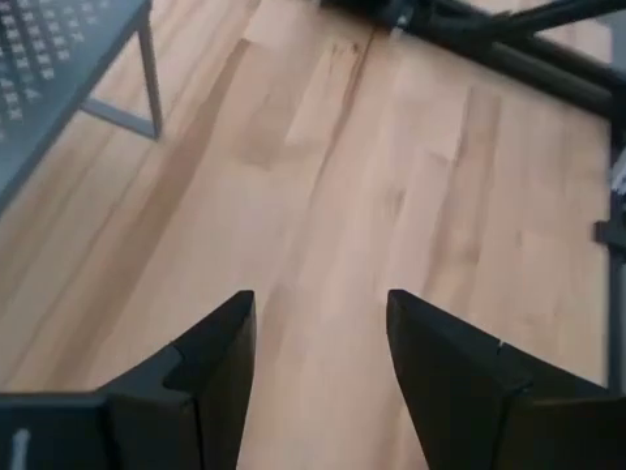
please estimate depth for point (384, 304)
About 0.398 m.
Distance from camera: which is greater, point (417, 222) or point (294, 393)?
Point (417, 222) is further away.
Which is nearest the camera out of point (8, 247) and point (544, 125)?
Point (8, 247), it seems.
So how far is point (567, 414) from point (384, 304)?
I get 0.352 m.
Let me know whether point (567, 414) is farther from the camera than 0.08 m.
no
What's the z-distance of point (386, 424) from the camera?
It's about 0.357 m away.
